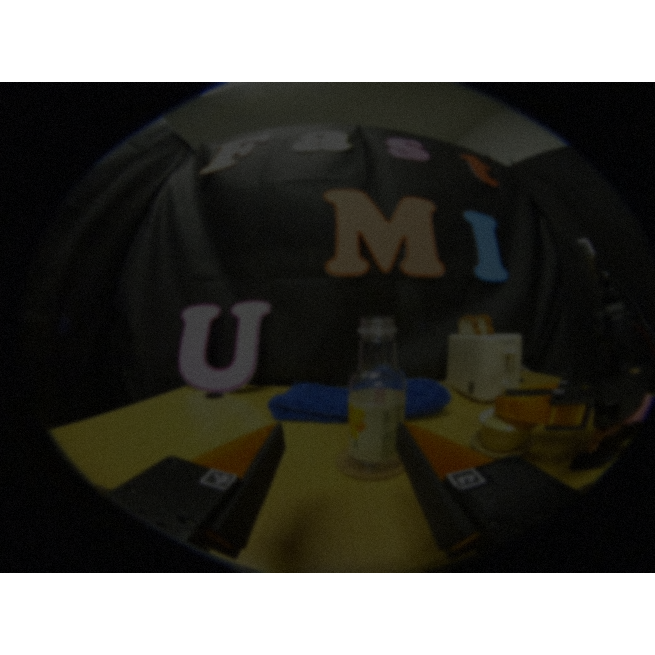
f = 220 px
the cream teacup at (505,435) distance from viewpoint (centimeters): 15.0
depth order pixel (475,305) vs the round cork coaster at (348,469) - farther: pixel (475,305)
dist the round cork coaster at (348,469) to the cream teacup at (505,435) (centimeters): 18.7
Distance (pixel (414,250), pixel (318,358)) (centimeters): 45.1
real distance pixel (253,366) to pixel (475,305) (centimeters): 70.5
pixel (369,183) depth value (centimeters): 55.2
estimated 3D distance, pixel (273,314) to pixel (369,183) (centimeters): 56.0
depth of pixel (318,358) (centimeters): 61.6
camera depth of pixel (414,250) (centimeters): 55.9
